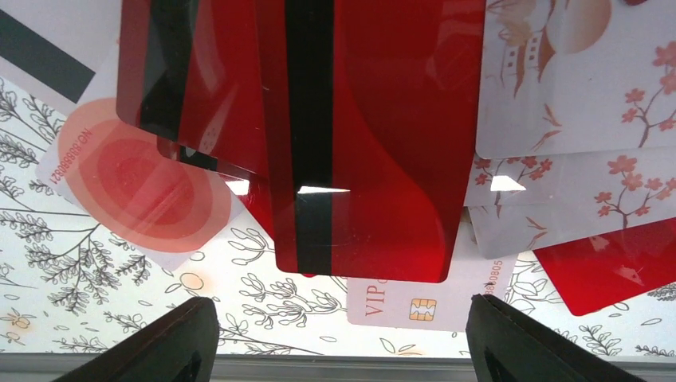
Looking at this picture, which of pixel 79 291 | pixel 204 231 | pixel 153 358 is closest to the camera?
pixel 153 358

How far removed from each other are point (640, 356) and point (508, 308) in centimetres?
9.0

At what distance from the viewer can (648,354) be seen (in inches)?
4.96

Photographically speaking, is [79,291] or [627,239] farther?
[79,291]

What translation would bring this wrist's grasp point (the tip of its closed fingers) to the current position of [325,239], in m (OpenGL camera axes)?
(-0.006, 0.020, -0.009)

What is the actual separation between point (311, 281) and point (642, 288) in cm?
10.7

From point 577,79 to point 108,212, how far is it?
0.463ft

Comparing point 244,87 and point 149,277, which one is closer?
point 244,87

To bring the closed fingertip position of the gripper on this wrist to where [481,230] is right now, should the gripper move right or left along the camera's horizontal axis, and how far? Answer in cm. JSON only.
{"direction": "right", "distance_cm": 3.9}

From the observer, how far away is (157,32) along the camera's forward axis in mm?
83

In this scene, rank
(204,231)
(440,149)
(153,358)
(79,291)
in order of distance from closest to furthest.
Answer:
(153,358) → (440,149) → (204,231) → (79,291)

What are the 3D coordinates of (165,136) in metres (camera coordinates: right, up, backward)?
(-0.049, 0.016, -0.096)

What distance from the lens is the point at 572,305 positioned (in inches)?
4.44

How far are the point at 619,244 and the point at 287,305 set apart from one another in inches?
4.35

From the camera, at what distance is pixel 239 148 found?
0.312ft

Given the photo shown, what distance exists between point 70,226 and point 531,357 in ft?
0.479

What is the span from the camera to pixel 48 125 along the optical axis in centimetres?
10.1

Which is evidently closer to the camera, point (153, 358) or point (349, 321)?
point (153, 358)

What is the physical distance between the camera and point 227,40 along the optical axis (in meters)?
0.082

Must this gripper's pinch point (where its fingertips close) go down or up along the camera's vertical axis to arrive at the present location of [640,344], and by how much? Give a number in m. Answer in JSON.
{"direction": "down", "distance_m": 0.021}

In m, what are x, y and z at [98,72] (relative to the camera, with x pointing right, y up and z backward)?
(-0.065, 0.033, -0.091)

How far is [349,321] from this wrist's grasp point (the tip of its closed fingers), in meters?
0.039

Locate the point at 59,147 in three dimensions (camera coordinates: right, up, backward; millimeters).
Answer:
(-86, 14, -104)

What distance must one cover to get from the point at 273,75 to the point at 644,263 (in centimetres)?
12.0

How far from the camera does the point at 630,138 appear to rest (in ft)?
0.272

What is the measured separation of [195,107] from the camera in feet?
0.297

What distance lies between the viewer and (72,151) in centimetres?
10.4
